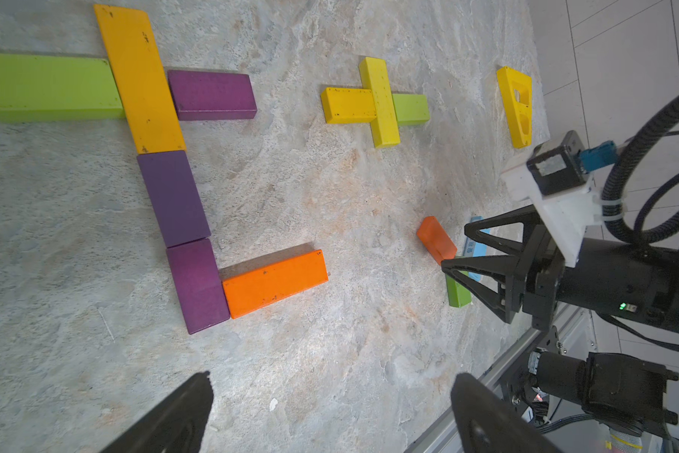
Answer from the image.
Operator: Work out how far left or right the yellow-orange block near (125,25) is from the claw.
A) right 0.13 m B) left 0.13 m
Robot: B) left 0.13 m
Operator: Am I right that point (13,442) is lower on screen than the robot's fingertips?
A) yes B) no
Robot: A) yes
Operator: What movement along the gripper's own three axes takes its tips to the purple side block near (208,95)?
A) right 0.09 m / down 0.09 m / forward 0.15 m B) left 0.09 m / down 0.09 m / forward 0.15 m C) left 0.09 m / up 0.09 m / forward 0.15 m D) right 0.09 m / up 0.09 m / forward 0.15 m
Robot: C) left 0.09 m / up 0.09 m / forward 0.15 m
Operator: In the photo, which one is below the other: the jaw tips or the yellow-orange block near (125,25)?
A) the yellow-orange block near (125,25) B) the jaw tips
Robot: B) the jaw tips
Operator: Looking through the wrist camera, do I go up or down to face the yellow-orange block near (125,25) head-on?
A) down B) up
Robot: B) up
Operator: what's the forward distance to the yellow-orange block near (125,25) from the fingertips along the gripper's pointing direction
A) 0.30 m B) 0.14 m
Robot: B) 0.14 m
